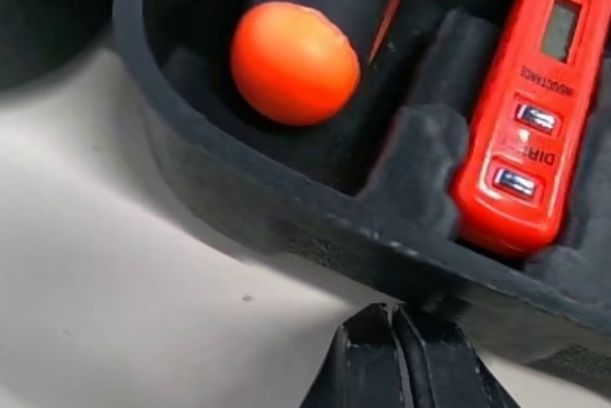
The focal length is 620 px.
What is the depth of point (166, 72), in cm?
9.4
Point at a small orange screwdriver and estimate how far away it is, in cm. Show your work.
Location: (546, 91)
Opposite edges: (489, 69), (593, 96)
Size in pixels = √((593 − 489)² + (96 − 69)²) = 107 px
Actual size ≈ 1.7 cm
Depth = focal length × actual size / size in pixels = 620 × 1.7 / 107 = 9.9 cm
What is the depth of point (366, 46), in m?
0.102
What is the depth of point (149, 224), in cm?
10.2
